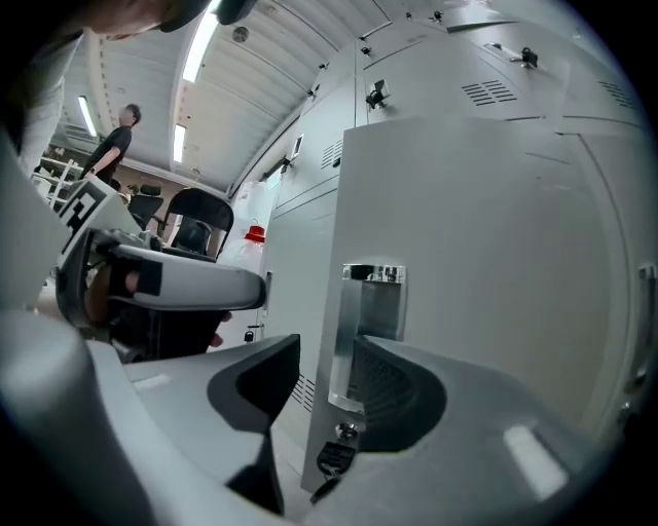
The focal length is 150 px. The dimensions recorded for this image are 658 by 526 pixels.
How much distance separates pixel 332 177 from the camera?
0.265m

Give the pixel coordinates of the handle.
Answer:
(365, 329)

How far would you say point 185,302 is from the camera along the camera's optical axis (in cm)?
6.8

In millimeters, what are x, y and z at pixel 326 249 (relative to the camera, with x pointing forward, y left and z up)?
(239, 3, 17)

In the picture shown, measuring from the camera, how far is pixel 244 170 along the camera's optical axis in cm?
313.0

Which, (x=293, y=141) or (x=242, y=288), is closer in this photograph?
(x=242, y=288)

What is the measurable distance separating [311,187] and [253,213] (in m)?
1.333

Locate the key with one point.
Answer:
[334, 458]

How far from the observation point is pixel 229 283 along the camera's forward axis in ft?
0.286

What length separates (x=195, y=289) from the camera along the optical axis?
72 mm

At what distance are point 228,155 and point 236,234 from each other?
289.3 centimetres

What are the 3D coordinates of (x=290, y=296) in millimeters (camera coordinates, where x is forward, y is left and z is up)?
(282, 70, -68)

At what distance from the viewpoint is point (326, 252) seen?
0.238 m

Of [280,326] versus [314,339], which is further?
[280,326]

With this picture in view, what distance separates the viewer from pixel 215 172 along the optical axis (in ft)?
10.362

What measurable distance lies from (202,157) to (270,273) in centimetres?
427.6

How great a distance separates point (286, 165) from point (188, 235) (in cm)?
164.9

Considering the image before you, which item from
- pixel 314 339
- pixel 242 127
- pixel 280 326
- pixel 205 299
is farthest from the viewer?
pixel 242 127

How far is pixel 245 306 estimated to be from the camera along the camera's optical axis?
0.093 m
